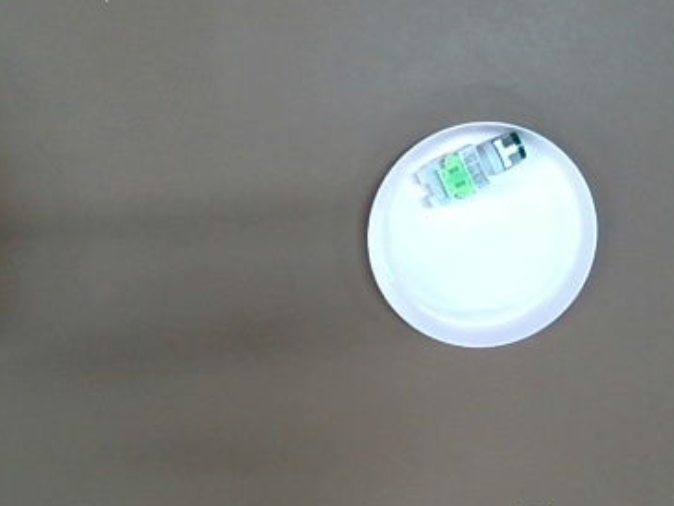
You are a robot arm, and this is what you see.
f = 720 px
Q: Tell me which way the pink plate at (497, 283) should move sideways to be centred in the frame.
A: Left
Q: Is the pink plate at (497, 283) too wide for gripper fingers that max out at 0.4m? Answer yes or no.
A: No
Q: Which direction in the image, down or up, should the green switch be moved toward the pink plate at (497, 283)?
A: Down
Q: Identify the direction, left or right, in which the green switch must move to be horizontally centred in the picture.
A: Left
